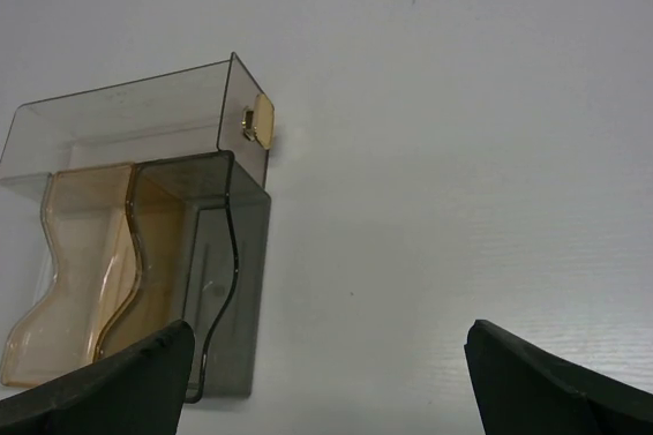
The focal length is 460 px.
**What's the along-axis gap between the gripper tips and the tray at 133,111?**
28.3cm

